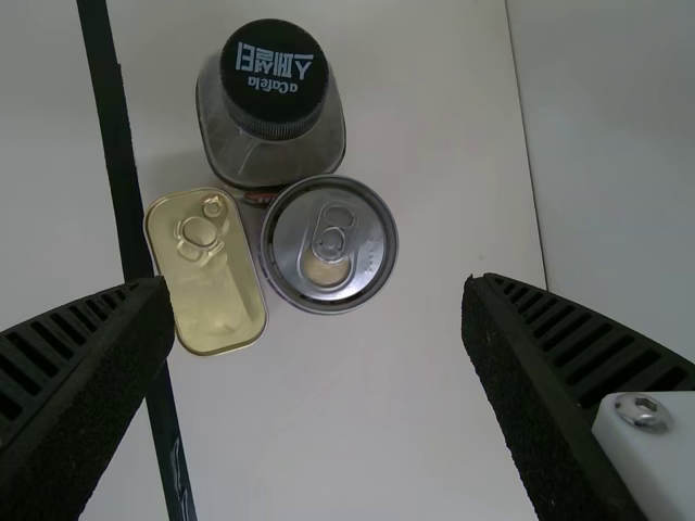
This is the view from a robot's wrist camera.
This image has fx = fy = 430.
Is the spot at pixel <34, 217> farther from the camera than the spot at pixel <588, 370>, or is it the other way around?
the spot at pixel <34, 217>

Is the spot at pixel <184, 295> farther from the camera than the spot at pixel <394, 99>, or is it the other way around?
the spot at pixel <394, 99>

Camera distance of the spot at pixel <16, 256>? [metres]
I'd estimate 0.282 m.

